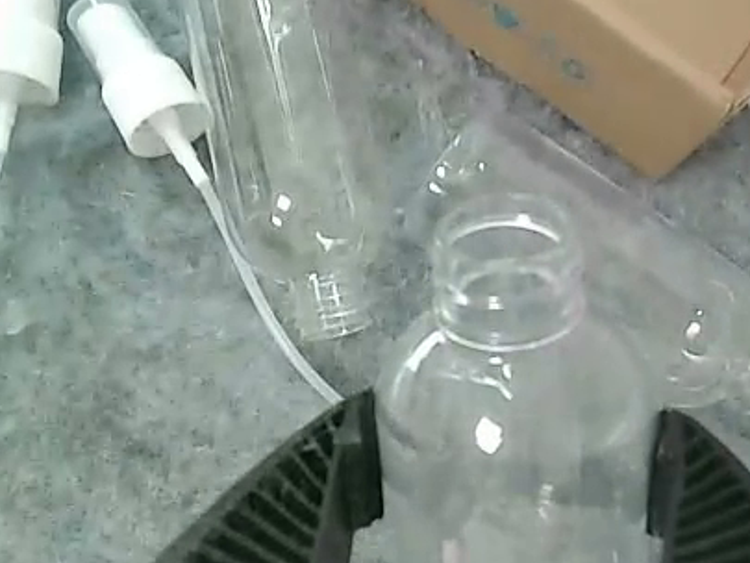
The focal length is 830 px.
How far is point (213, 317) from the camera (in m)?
0.224
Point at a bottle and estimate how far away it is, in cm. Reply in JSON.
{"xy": [278, 82], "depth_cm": 23.0}
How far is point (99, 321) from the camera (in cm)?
22.0
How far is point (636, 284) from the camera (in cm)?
24.4
